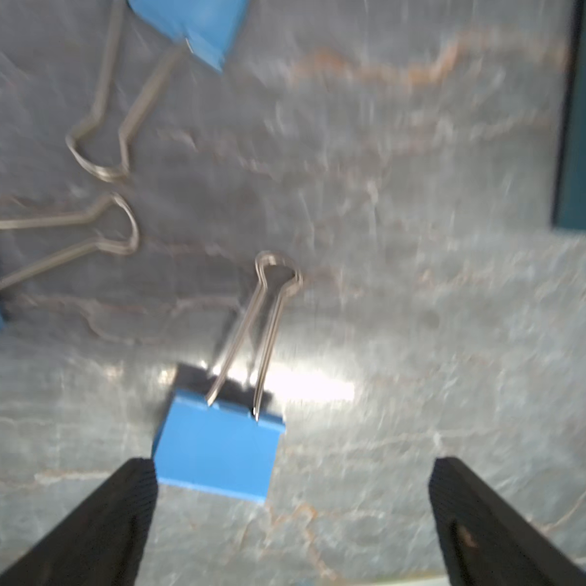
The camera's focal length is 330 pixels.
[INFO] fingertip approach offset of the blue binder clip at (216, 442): 3 cm.
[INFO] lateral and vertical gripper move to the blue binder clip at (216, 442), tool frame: 3 cm to the left, 3 cm down.
